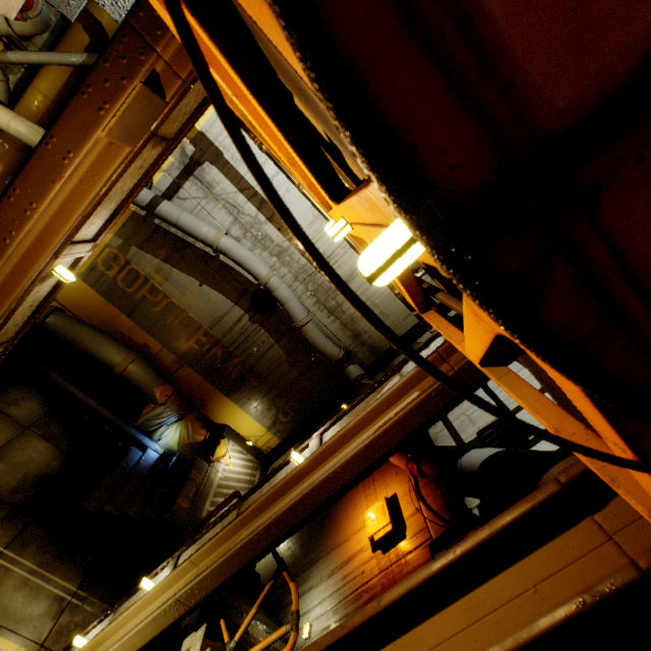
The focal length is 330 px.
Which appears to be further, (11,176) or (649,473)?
(11,176)

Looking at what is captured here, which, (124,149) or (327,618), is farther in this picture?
(327,618)

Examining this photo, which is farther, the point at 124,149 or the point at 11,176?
the point at 11,176

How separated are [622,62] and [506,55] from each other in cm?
11

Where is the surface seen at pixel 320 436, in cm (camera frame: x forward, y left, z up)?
(431, 6, -147)

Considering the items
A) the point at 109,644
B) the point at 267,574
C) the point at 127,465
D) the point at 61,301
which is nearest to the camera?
the point at 109,644

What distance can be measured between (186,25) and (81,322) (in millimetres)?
10821

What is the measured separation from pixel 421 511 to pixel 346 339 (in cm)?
558

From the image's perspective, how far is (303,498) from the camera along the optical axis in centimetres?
332

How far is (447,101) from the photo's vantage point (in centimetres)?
37

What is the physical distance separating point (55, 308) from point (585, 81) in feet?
37.3

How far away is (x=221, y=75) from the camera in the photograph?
1510 millimetres

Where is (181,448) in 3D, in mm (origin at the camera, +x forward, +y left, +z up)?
(9836, 4349, -3704)

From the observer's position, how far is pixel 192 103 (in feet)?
10.0

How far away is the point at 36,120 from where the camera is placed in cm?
809

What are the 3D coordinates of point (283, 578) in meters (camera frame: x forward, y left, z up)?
(6.84, 0.89, -5.31)

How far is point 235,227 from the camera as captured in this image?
918cm

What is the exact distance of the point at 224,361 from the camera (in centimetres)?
1042

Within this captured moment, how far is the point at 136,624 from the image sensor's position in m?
3.91

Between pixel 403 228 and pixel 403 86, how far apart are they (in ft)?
0.69

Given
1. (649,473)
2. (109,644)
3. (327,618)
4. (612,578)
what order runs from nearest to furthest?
(649,473) < (612,578) < (109,644) < (327,618)

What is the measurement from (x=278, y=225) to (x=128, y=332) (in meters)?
5.68

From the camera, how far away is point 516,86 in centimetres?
32
